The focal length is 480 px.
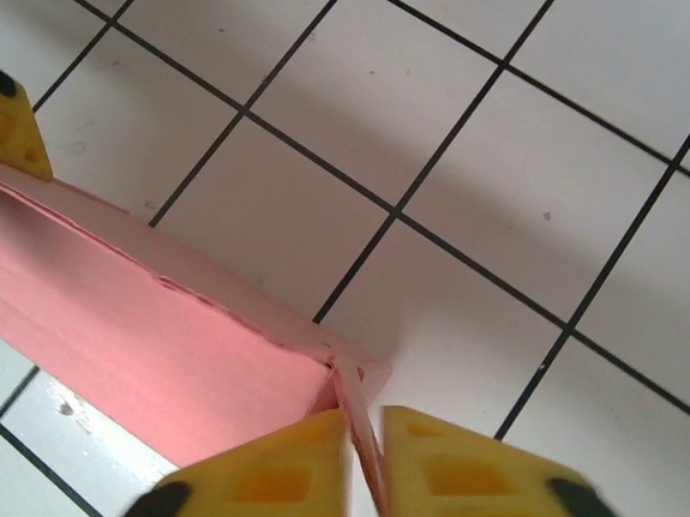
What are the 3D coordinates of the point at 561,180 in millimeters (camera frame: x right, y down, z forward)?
(109, -39, 235)

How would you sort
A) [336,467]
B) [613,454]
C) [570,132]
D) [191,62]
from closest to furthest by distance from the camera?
[336,467] < [613,454] < [570,132] < [191,62]

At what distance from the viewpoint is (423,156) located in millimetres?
244

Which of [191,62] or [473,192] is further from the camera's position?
[191,62]

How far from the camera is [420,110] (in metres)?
0.249

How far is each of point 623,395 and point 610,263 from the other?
6.2cm

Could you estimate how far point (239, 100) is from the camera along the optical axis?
0.258 meters

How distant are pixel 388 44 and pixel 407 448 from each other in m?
0.236

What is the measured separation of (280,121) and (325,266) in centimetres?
8.3

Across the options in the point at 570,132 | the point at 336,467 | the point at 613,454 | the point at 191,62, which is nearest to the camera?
the point at 336,467

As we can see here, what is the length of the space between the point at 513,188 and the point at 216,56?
17.7 cm

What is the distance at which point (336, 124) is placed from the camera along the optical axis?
25.1cm

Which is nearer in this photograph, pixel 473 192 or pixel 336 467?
pixel 336 467

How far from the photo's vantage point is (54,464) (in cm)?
22.7

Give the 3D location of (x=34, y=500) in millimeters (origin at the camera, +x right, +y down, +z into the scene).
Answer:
(-147, 115, 225)

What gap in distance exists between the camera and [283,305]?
233 millimetres

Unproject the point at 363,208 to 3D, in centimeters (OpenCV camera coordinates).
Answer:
(0.9, -2.6, 24.1)

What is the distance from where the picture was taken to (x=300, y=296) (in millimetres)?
235

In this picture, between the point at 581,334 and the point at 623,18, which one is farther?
the point at 623,18

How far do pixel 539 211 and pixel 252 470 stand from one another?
20.4 cm

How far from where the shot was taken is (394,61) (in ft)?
0.837

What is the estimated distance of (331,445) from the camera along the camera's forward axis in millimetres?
74
